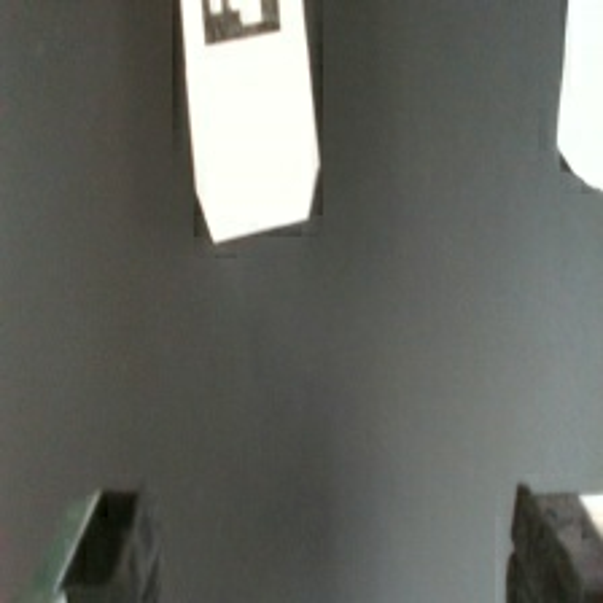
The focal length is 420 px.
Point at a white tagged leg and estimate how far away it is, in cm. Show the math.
Pixel: (257, 122)
Endpoints: (189, 122), (315, 113)
Size in the image = √((315 - 189)² + (122 - 113)²) = 126 px
Actual size ≈ 3.1 cm
Depth = focal length · actual size / size in the image = 420 · 3.1 / 126 = 10.3 cm
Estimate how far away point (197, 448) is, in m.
0.13
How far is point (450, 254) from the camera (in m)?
0.14
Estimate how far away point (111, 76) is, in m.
0.13
